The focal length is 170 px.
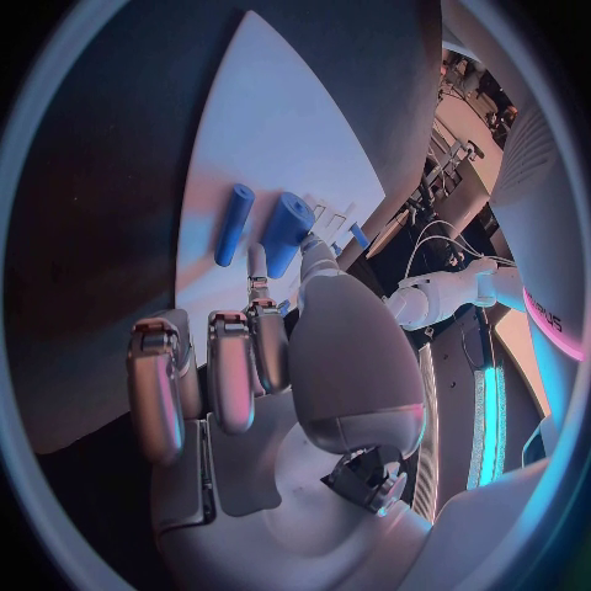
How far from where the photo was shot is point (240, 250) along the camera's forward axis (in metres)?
0.14

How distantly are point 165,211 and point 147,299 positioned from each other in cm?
6.5

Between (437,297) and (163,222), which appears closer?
(163,222)

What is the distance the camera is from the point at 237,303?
214mm

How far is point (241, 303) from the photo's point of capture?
0.22 metres

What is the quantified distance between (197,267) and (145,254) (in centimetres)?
4.5

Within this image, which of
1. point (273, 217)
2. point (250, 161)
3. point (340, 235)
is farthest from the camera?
point (340, 235)

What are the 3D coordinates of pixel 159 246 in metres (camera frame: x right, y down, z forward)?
(-0.082, -0.024, 0.083)

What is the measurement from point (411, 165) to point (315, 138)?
0.36 metres

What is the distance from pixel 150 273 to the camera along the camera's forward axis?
90mm

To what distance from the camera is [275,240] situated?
135 millimetres

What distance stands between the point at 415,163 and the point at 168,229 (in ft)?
1.60

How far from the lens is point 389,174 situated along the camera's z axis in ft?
0.80

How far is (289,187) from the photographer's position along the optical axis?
0.410ft

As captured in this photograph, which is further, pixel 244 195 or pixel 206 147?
pixel 244 195

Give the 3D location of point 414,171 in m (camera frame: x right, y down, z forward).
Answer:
(0.341, -0.273, 0.337)

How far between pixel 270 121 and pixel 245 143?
0.057 ft

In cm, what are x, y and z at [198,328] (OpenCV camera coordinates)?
(-11.6, 3.4, 18.8)

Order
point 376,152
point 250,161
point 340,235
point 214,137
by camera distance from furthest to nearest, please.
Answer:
point 340,235 → point 376,152 → point 250,161 → point 214,137

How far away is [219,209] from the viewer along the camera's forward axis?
0.322 feet

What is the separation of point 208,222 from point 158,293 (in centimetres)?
6.3

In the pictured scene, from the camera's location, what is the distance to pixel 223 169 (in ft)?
0.26
